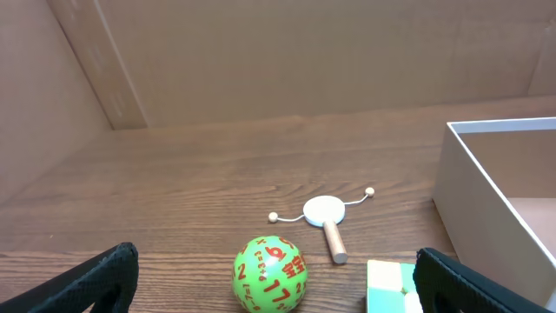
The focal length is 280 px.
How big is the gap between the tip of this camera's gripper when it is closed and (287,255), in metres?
0.142

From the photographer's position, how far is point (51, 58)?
0.550 metres

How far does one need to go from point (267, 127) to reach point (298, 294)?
1.318 ft

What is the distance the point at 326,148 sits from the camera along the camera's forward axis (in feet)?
1.590

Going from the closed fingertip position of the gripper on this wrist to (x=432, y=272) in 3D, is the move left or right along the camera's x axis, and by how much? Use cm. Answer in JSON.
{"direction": "right", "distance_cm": 4.8}

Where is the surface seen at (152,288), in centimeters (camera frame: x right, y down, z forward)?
(-13.1, 13.6, 29.0)

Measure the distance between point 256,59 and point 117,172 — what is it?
13.23 inches

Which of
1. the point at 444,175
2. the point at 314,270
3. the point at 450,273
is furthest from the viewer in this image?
the point at 444,175

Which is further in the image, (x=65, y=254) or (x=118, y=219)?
(x=118, y=219)

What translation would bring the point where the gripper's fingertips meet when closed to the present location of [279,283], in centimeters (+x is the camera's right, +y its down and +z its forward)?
(0.1, 6.3, 12.1)

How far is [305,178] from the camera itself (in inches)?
16.37

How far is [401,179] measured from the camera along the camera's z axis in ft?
1.259

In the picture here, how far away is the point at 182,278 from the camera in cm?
29.6

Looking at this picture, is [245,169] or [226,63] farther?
[226,63]

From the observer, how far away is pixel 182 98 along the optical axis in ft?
2.032

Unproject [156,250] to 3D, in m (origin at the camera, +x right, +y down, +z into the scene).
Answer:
(-0.145, 0.111, 0.333)

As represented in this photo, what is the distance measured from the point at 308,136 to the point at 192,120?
284mm

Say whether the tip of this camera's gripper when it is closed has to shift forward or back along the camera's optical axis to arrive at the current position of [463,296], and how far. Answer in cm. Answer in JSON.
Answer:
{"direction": "back", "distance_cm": 2.4}

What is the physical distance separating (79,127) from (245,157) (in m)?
0.404

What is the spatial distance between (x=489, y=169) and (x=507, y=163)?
0.69 inches

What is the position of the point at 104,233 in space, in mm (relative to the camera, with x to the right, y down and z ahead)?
(-232, 101, 372)

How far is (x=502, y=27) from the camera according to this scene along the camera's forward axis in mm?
487

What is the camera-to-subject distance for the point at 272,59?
21.82 inches

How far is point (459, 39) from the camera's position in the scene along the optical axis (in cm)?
50.3

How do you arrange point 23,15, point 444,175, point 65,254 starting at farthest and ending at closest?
point 23,15 → point 65,254 → point 444,175

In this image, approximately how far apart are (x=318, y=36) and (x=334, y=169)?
0.866 ft

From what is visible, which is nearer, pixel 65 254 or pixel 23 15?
pixel 65 254
